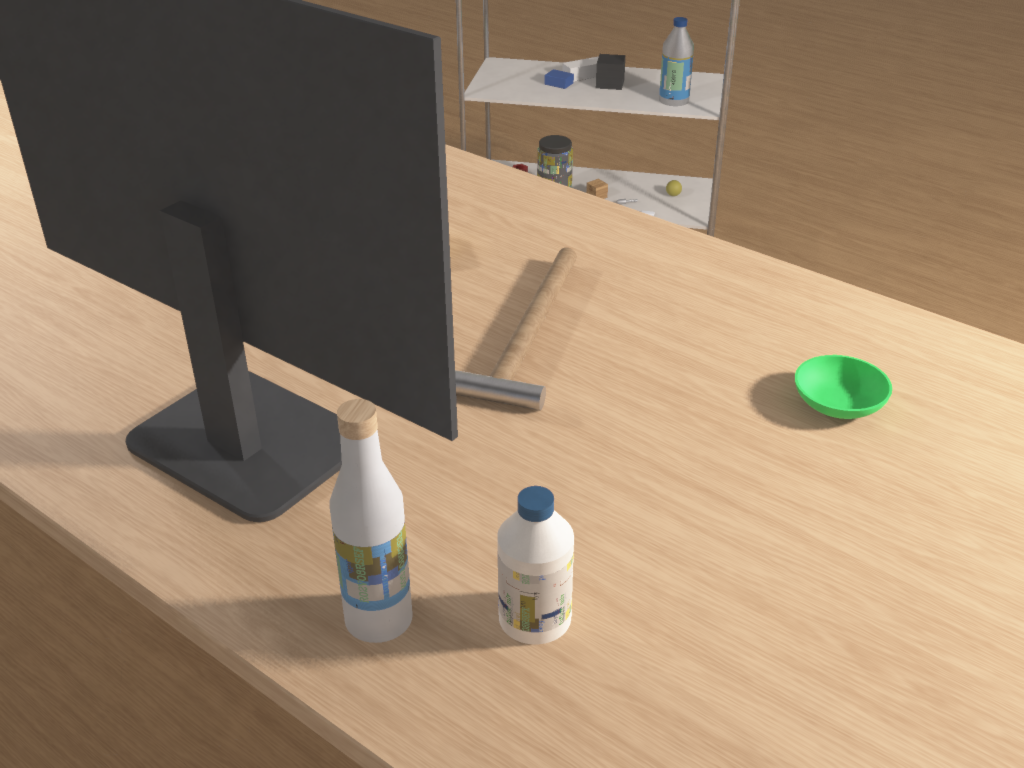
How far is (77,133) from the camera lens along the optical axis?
1.127 metres

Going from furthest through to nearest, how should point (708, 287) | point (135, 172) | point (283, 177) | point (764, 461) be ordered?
point (708, 287) → point (764, 461) → point (135, 172) → point (283, 177)

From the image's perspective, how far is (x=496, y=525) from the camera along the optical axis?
1125 mm

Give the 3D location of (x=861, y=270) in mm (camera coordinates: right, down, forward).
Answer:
(941, -306, 3128)

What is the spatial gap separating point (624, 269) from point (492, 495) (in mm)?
468

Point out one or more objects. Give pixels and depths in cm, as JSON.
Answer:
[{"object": "hammer", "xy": [519, 347], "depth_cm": 132.8}]

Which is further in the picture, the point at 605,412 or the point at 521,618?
the point at 605,412

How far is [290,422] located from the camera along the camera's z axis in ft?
4.071

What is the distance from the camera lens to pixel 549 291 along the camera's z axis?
142.5 centimetres

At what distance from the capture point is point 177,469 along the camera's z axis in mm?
1180

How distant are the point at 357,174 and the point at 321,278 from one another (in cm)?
12.7

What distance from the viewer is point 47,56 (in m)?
1.093

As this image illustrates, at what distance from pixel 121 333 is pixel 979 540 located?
3.227 feet

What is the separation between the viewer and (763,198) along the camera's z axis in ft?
11.376

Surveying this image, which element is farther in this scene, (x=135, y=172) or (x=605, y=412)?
(x=605, y=412)

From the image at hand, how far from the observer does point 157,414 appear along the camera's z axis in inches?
49.35

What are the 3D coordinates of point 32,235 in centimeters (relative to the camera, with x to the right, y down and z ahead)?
(-65.9, -20.4, 159.5)

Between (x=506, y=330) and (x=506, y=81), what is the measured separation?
1506 millimetres
